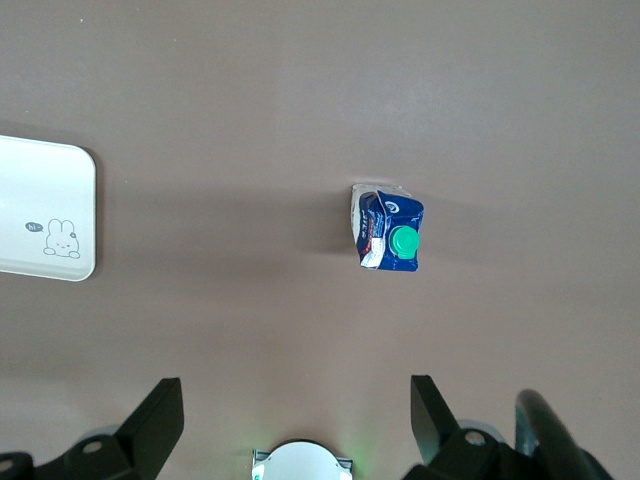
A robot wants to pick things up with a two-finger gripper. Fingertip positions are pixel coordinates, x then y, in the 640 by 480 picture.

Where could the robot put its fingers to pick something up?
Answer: [[357, 226], [423, 234]]

